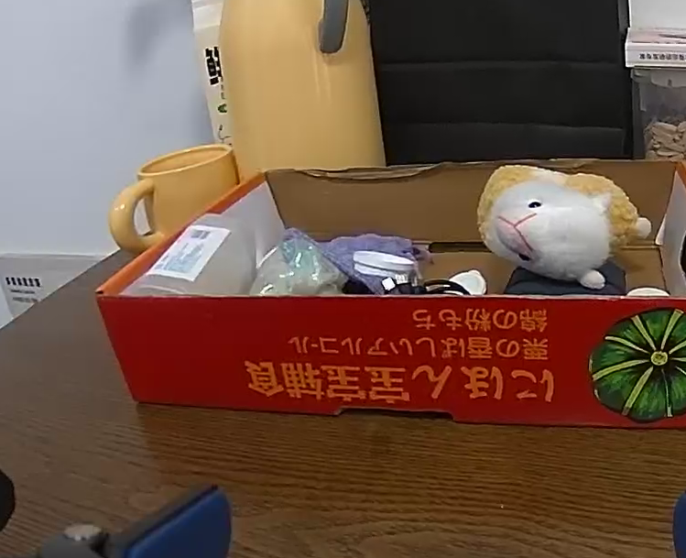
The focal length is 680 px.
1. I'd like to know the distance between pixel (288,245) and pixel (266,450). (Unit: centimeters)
About 12.7 centimeters
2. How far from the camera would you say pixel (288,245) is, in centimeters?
About 40.0 centimeters
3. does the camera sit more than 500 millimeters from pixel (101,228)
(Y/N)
Y
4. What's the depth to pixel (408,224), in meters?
About 0.524 meters
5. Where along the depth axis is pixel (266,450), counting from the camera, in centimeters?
About 32.5 centimeters
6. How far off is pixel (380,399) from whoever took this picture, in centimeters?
About 32.3 centimeters
